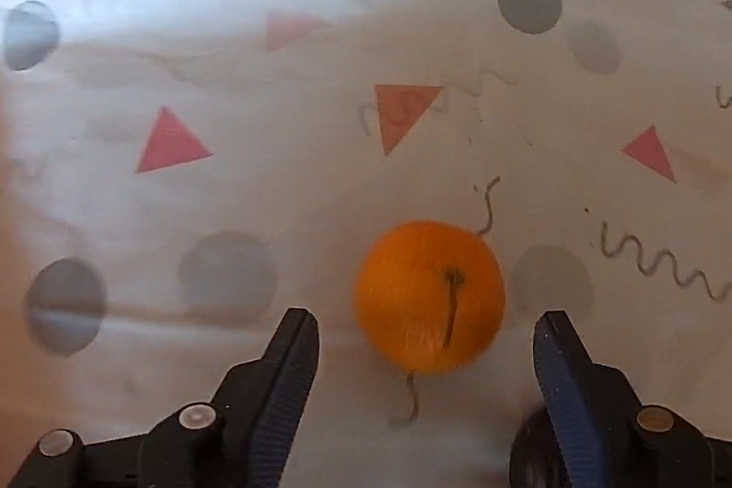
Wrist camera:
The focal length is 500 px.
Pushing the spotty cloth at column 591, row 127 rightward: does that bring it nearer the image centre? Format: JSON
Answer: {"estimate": "no"}
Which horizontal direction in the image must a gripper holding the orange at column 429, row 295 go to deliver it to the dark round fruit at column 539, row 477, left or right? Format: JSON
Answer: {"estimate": "right"}
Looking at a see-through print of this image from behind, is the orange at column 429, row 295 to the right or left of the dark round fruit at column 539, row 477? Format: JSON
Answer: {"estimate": "right"}
